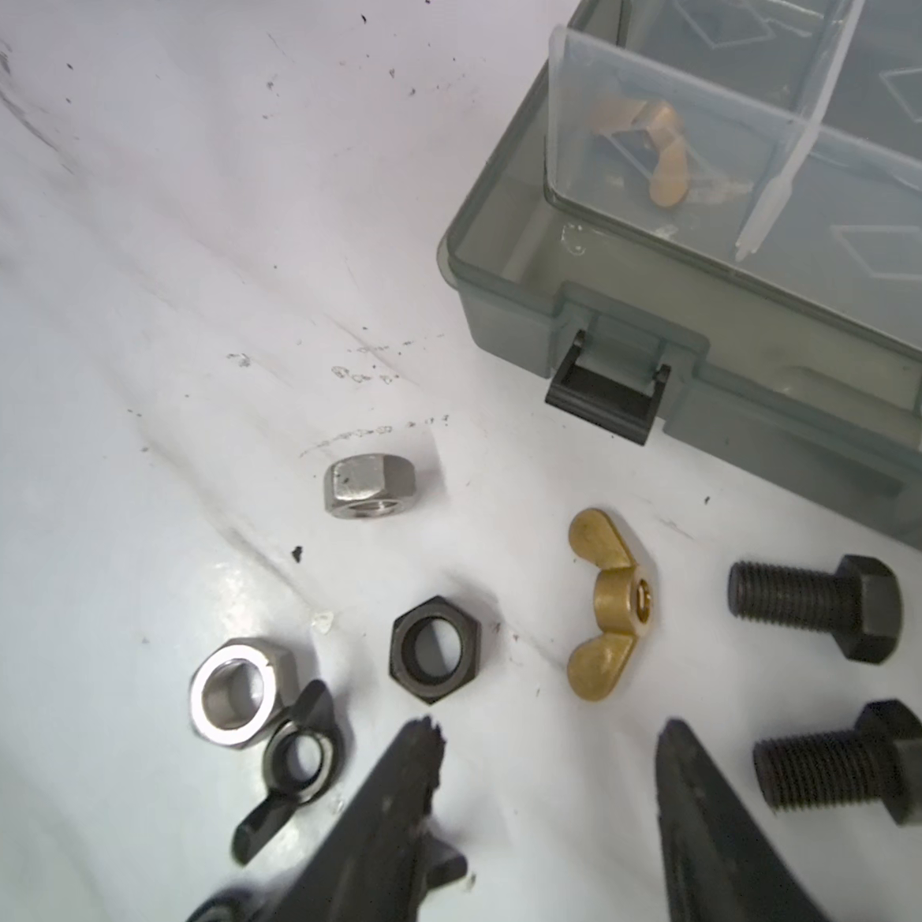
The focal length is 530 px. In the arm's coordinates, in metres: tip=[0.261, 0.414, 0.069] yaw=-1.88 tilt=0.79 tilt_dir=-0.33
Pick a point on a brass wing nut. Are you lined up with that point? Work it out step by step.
Brass wing nut: at (624, 593)
Spot straight below the gripper: (528, 708)
Error right in the image ≈ 0.026 m
Error up in the image ≈ 0.028 m
Image right, in the arm's axes = (cos(yaw), sin(yaw)) = (cos(-1.88), sin(-1.88)) = (-0.304, -0.953)
Image up, in the arm's axes = (-sin(yaw), cos(yaw)) = (0.953, -0.304)
Move = error right × image right + error up × image up = 0.026 × (-0.304, -0.953) + 0.028 × (0.953, -0.304) = (0.019, -0.033) m
Target = tip + move = (0.261, 0.414) + (0.019, -0.033) = (0.280, 0.381) m
Length of the move = √(0.019² + (-0.033)²) = 0.038 m
Lined up (within 0.02 m)? 0.038 ≥ 0.02, so no
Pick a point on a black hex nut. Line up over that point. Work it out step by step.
Black hex nut: at (429, 684)
Spot straight below the gripper: (528, 708)
Error right in the image ≈ -0.026 m
Error up in the image ≈ 0.006 m
Image right, in the arm's axes = (cos(yaw), sin(yaw)) = (cos(-1.88), sin(-1.88)) = (-0.304, -0.953)
Image up, in the arm's axes = (-sin(yaw), cos(yaw)) = (0.953, -0.304)
Move = error right × image right + error up × image up = -0.026 × (-0.304, -0.953) + 0.006 × (0.953, -0.304) = (0.014, 0.023) m
Target = tip + move = (0.261, 0.414) + (0.014, 0.023) = (0.275, 0.437) m
Length of the move = √(0.014² + 0.023²) = 0.027 m
Lined up before the move (within 0.02 m)? 0.027 ≥ 0.02, so no
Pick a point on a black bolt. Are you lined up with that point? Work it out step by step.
Black bolt: at (876, 760)
Spot straight below the gripper: (528, 708)
Error right in the image ≈ 0.086 m
Error up in the image ≈ -0.010 m
Image right, in the arm's axes = (cos(yaw), sin(yaw)) = (cos(-1.88), sin(-1.88)) = (-0.304, -0.953)
Image up, in the arm's axes = (-sin(yaw), cos(yaw)) = (0.953, -0.304)
Move = error right × image right + error up × image up = 0.086 × (-0.304, -0.953) + (-0.010) × (0.953, -0.304) = (-0.036, -0.079) m
Target = tip + move = (0.261, 0.414) + (-0.036, -0.079) = (0.225, 0.335) m
Length of the move = √((-0.036)² + (-0.079)²) = 0.087 m
Lined up (within 0.02 m)? 0.087 ≥ 0.02, so no
